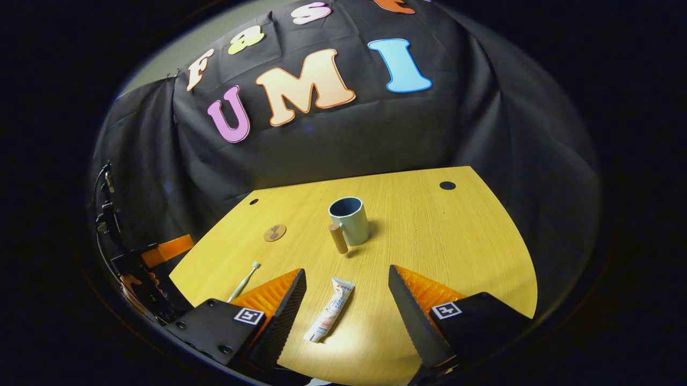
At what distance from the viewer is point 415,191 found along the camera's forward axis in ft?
1.71

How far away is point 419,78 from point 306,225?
69.5 centimetres

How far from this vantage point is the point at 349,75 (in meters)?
0.47

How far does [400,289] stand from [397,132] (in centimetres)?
60.5

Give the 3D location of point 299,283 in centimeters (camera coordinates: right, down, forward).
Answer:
(-3.4, 7.6, 11.9)

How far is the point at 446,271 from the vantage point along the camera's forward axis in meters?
0.26

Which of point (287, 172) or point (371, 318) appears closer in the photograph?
point (371, 318)

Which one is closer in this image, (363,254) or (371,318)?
(371,318)

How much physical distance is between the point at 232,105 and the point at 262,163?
0.36 m

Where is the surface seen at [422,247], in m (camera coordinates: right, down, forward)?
(0.168, 0.118, 0.328)

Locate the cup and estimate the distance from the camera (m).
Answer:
(350,221), 0.352 m

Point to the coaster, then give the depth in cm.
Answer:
(275,232), 51.1 cm

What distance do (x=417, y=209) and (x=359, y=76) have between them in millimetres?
550

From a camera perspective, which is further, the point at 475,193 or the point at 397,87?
the point at 397,87

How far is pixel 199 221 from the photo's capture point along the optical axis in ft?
2.62

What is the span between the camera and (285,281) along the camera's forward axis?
0.11 meters

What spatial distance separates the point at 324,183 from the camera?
761 millimetres

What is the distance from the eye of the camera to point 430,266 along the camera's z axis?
281 mm

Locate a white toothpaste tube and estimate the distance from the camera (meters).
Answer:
[329, 310], 0.226 meters

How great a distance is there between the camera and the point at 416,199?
1.590 ft

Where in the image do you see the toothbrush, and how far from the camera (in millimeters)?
(244,281), 339 millimeters
